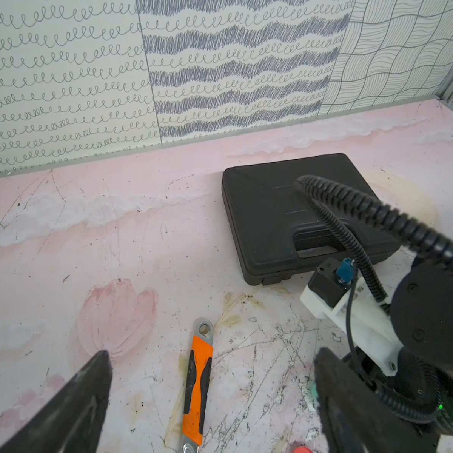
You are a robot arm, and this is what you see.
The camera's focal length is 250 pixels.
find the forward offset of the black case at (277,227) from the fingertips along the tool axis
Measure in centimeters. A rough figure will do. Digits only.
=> 26
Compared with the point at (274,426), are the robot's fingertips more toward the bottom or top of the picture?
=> top
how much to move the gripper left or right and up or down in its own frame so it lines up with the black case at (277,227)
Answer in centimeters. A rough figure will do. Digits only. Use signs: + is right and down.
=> [9, 8]
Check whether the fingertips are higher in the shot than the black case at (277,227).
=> no
